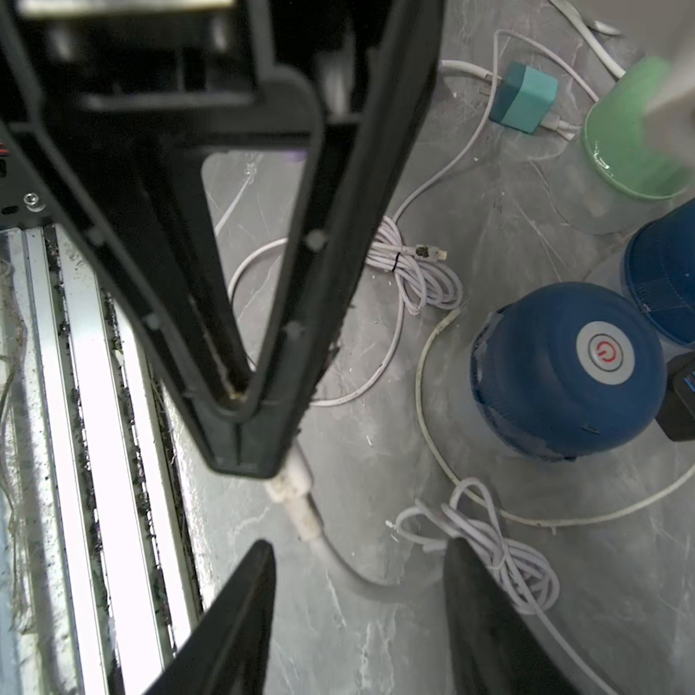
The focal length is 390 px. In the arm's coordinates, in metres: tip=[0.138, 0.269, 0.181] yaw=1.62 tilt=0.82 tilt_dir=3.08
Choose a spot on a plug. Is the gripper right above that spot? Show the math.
Plug: at (295, 485)
Going straight down, the gripper lands at: (320, 515)
Error right in the image ≈ -0.014 m
Error up in the image ≈ 0.017 m
Image right, in the arm's axes = (cos(yaw), sin(yaw)) = (cos(1.62), sin(1.62)) = (-0.049, 0.999)
Image up, in the arm's axes = (-sin(yaw), cos(yaw)) = (-0.999, -0.049)
Move = error right × image right + error up × image up = -0.014 × (-0.049, 0.999) + 0.017 × (-0.999, -0.049) = (-0.016, -0.015) m
Goal = tip + move = (0.138, 0.269) + (-0.016, -0.015) = (0.122, 0.254) m
Length of the move = √((-0.016)² + (-0.015)²) = 0.022 m
Lined up (within 0.02 m)? 0.022 ≥ 0.02, so no
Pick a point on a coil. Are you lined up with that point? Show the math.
Coil: at (489, 537)
Going straight down, the gripper lands at: (320, 515)
Error right in the image ≈ 0.116 m
Error up in the image ≈ -0.012 m
Image right, in the arm's axes = (cos(yaw), sin(yaw)) = (cos(1.62), sin(1.62)) = (-0.049, 0.999)
Image up, in the arm's axes = (-sin(yaw), cos(yaw)) = (-0.999, -0.049)
Move = error right × image right + error up × image up = 0.116 × (-0.049, 0.999) + (-0.012) × (-0.999, -0.049) = (0.006, 0.116) m
Goal = tip + move = (0.138, 0.269) + (0.006, 0.116) = (0.144, 0.385) m
Length of the move = √(0.006² + 0.116²) = 0.116 m
Lined up (within 0.02 m)? 0.116 ≥ 0.02, so no
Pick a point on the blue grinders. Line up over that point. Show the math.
Blue grinders: at (570, 372)
Going straight down, the gripper lands at: (320, 515)
Error right in the image ≈ 0.109 m
Error up in the image ≈ 0.064 m
Image right, in the arm's axes = (cos(yaw), sin(yaw)) = (cos(1.62), sin(1.62)) = (-0.049, 0.999)
Image up, in the arm's axes = (-sin(yaw), cos(yaw)) = (-0.999, -0.049)
Move = error right × image right + error up × image up = 0.109 × (-0.049, 0.999) + 0.064 × (-0.999, -0.049) = (-0.069, 0.106) m
Goal = tip + move = (0.138, 0.269) + (-0.069, 0.106) = (0.069, 0.375) m
Length of the move = √((-0.069)² + 0.106²) = 0.126 m
Lined up before the move (within 0.02 m)? 0.126 ≥ 0.02, so no
